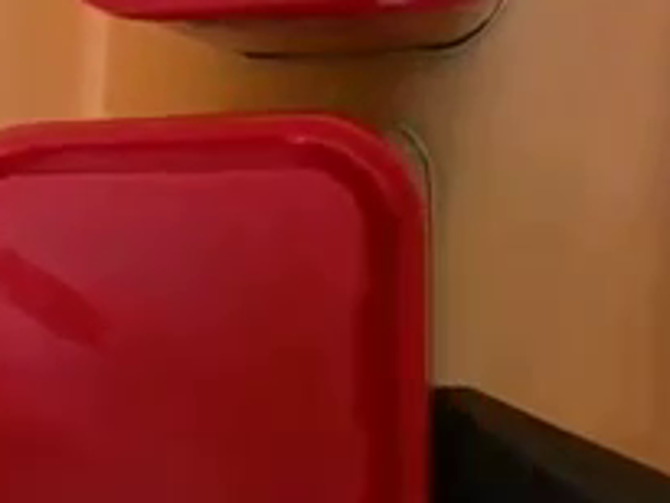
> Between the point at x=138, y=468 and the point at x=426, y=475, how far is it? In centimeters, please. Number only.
2.6
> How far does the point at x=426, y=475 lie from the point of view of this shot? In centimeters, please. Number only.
10.2
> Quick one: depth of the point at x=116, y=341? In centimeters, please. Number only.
9.8
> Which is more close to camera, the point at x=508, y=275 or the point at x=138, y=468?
point at x=138, y=468
